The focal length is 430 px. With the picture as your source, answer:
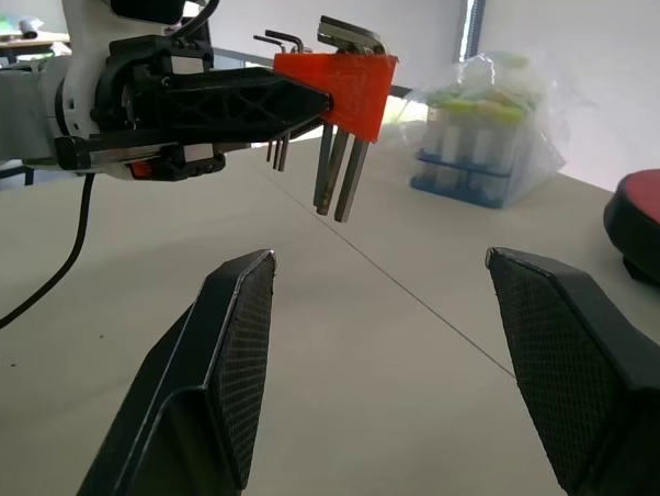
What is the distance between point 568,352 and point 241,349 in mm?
52

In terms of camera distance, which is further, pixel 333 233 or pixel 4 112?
pixel 333 233

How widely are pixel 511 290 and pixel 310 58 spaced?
126 mm

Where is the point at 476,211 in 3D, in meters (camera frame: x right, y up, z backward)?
(0.187, 0.047, -0.557)

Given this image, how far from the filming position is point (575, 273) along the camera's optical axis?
76 millimetres

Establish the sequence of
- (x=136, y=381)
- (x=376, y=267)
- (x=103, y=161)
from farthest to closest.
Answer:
(x=376, y=267), (x=103, y=161), (x=136, y=381)

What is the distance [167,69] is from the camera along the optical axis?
0.18 meters

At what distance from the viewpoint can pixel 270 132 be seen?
0.575ft

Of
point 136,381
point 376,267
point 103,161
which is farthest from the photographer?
point 376,267

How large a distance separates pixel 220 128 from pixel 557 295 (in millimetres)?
144

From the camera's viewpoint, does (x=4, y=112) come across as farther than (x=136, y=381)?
Yes

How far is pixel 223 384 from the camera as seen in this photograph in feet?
0.20

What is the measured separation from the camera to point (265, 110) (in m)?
0.17

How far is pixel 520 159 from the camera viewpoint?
0.54 m

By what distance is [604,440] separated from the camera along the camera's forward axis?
62mm

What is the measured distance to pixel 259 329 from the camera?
82 millimetres

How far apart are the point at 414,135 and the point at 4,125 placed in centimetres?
44.9

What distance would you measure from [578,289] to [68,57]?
0.24 m

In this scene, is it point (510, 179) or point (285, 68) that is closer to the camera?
point (285, 68)

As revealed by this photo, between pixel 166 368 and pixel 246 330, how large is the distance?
0.62 inches

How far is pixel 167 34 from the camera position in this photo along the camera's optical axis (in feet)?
0.65

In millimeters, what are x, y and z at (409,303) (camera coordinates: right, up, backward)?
(70, -49, -384)

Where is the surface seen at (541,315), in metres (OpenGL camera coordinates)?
(0.037, -0.012, -0.077)
